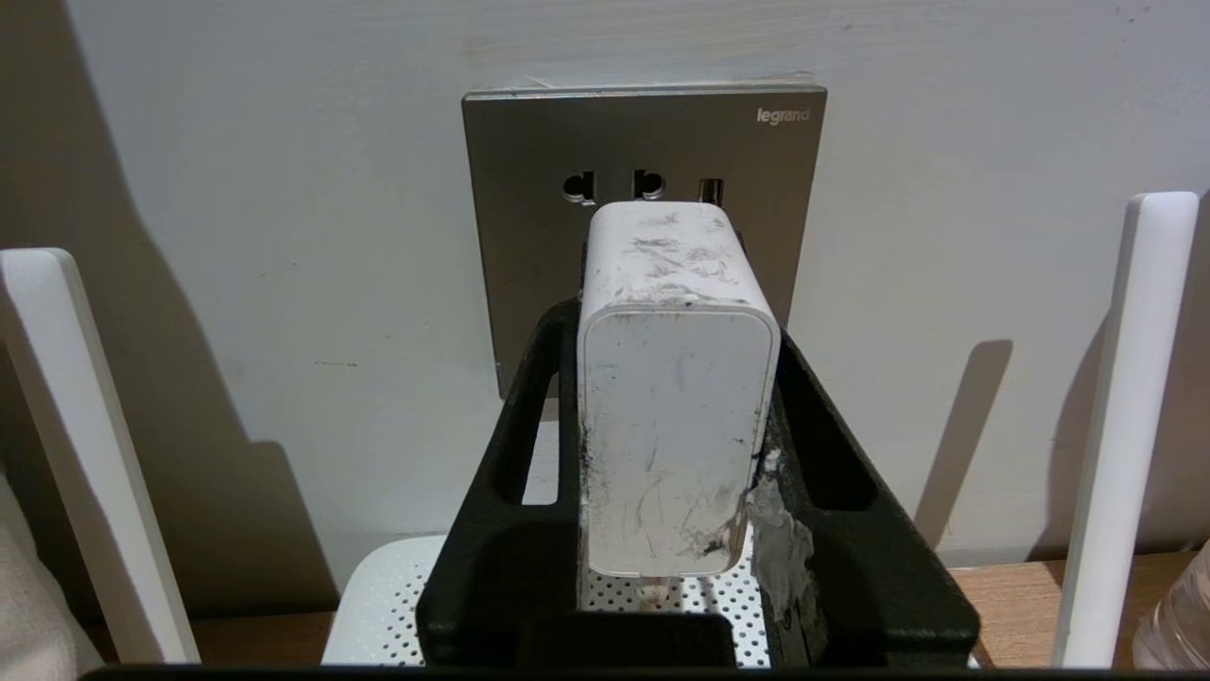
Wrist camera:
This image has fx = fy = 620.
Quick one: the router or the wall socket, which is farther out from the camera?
The router
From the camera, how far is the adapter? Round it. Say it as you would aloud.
Four inches
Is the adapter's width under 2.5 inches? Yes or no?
Yes
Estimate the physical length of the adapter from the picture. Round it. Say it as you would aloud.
Three inches
